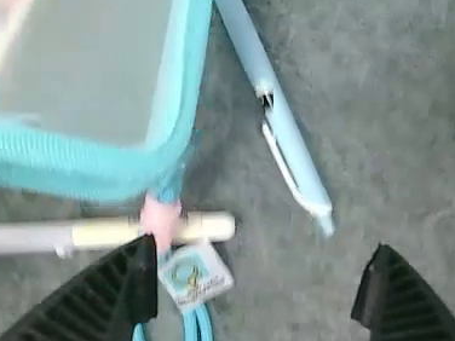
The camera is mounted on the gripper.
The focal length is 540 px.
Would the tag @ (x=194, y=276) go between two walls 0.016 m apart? nope
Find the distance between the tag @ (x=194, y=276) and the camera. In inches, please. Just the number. 9.9
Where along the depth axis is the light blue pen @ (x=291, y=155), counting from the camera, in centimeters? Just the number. 24.3
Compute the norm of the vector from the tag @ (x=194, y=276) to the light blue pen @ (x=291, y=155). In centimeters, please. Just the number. 7.1
